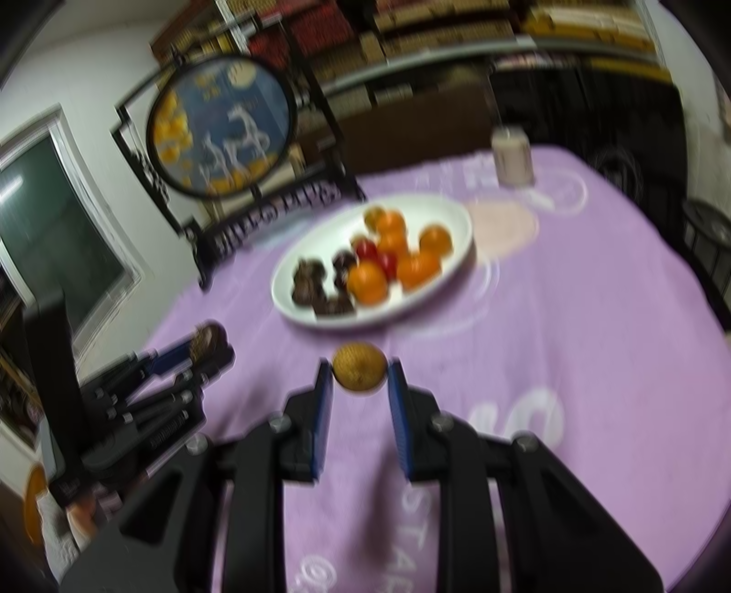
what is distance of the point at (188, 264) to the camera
131.5 cm from the camera.
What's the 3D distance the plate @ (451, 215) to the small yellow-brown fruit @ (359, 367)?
Roughly 27.6 cm in a straight line.
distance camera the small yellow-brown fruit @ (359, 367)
That's 12.2 cm.
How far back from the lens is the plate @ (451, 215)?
About 33.4 cm from the camera.
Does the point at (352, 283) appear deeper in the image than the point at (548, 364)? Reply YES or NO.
YES
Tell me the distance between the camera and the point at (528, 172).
Somewhere near 35.3 cm.
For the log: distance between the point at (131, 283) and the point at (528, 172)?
About 162.0 cm, straight-line.
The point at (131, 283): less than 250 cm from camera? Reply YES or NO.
YES
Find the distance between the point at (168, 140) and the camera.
38.1 cm or so.
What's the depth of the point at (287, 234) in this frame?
Somewhere near 56.0 cm.
